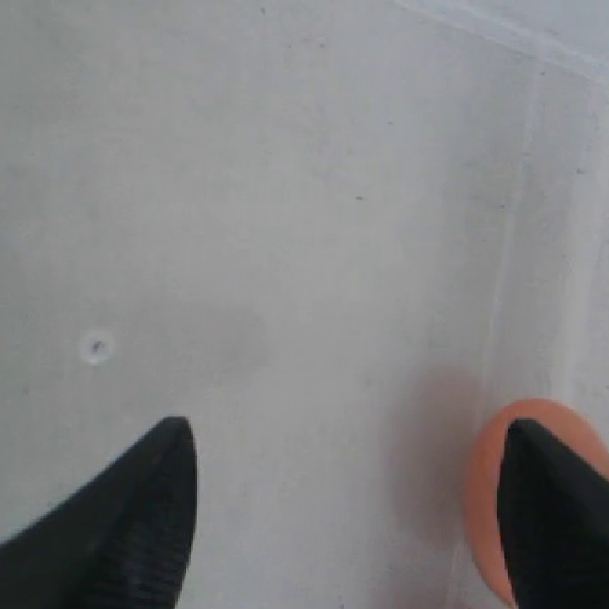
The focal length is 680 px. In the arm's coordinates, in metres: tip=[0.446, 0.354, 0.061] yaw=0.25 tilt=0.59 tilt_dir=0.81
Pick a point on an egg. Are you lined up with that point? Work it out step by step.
Egg: pixel (566, 424)
Where the gripper would land: (235, 398)
Gap right in the picture ≈ 0.081 m
Gap up in the picture ≈ -0.007 m
Picture right, in the arm's axes = (cos(yaw), sin(yaw)) = (cos(0.25), sin(0.25)) = (0.969, 0.247)
Picture up, in the arm's axes = (-sin(yaw), cos(yaw)) = (-0.247, 0.969)
Move = gap right * picture right + gap up * picture up = 0.081 * (0.969, 0.247) + (-0.007) * (-0.247, 0.969) = (0.080, 0.013) m
Goal = tip + move = (0.446, 0.354) + (0.080, 0.013) = (0.526, 0.367) m
Length of the move = sqrt(0.080^2 + 0.013^2) = 0.081 m
Lined up (within 0.02 m)? 0.081 >= 0.02, so no
